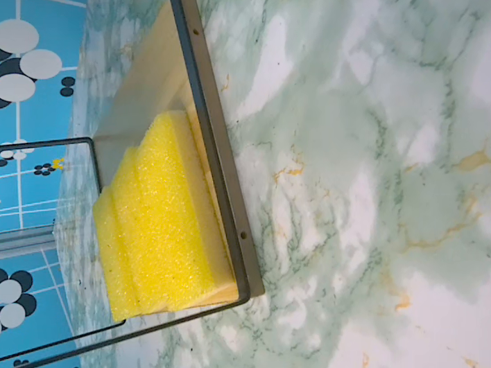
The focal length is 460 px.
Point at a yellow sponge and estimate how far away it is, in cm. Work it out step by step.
Pixel: (123, 297)
Edges: (99, 197), (127, 317)
Span in pixels = √((127 - 99)² + (317 - 197)²) = 123 px
Physical span ≈ 11.2 cm
Depth = focal length · physical span / span in pixels = 460 · 11.2 / 123 = 41.9 cm
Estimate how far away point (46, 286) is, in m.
0.983
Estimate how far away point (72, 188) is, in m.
0.739
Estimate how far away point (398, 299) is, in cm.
19.0
